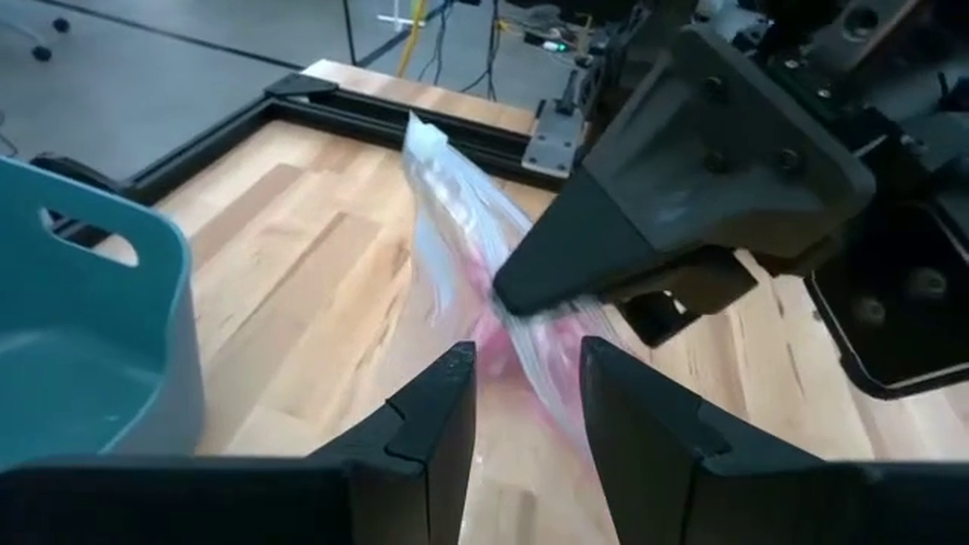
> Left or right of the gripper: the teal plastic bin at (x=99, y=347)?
left
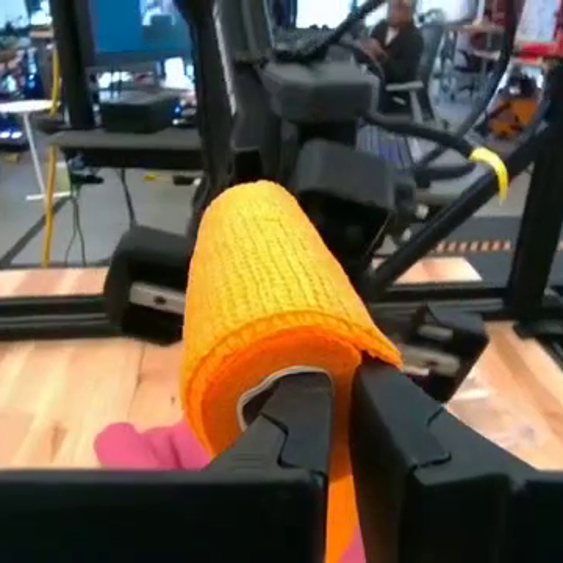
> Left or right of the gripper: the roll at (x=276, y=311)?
left
